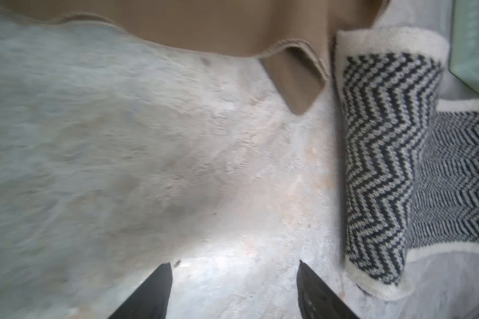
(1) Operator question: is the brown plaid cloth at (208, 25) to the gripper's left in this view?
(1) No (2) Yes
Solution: 2
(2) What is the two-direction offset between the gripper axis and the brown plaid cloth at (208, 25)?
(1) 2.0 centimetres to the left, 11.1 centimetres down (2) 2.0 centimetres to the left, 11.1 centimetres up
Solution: 2
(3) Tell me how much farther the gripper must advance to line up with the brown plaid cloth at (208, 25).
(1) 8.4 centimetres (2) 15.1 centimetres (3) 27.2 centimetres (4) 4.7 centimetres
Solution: 1
